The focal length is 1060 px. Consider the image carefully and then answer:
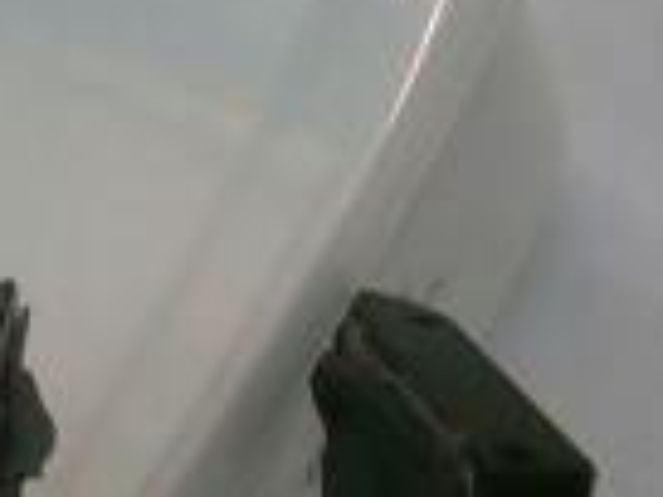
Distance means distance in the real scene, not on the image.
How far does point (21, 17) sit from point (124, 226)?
0.122ft

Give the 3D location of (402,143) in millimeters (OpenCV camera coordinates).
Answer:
(6, -9, 96)

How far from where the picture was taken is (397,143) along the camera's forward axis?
3.77 inches

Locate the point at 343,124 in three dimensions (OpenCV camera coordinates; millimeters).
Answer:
(1, -11, 96)

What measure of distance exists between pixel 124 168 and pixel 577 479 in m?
0.053

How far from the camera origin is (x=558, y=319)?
6.62 inches

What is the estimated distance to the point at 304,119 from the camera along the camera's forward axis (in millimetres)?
98

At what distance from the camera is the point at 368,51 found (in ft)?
0.322

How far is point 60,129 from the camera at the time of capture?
0.367ft

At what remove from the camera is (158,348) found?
0.316 ft

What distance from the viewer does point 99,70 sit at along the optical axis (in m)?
0.112

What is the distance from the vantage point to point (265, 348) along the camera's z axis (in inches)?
3.68

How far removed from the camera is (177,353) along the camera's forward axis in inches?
3.76

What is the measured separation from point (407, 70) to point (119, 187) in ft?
0.096

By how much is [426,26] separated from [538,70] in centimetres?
9.0

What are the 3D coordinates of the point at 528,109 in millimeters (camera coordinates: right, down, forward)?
(30, -22, 180)
